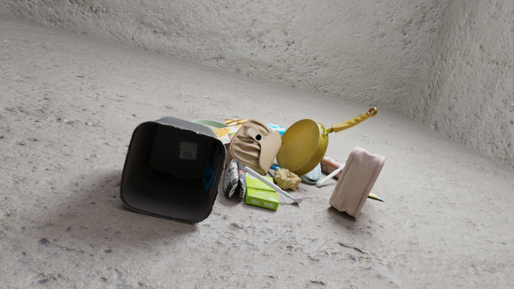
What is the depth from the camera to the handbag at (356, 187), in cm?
110.2
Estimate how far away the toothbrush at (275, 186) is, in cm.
99.6
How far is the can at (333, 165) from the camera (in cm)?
132.0
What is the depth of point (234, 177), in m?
0.95
